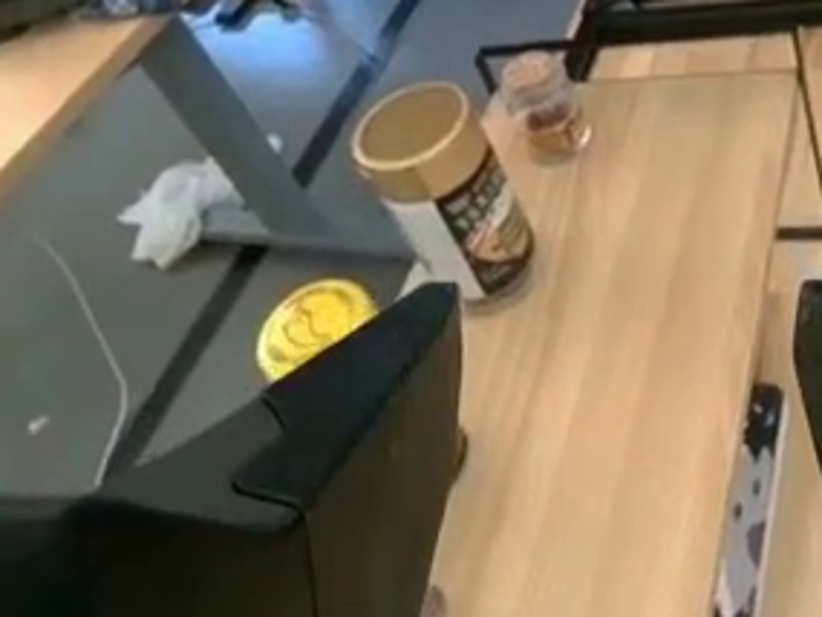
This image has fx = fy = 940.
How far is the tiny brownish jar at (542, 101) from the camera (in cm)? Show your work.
True size ~ 6.6 cm
Opposite edges: (519, 59), (573, 155)
Apparent size = sqrt((573 - 519)**2 + (155 - 59)**2) = 110 px
Depth = focal length * true size / apparent size = 940 * 6.6 / 110 = 56.4 cm
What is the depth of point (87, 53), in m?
1.084
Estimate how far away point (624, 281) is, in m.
0.466
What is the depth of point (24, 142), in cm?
98.0
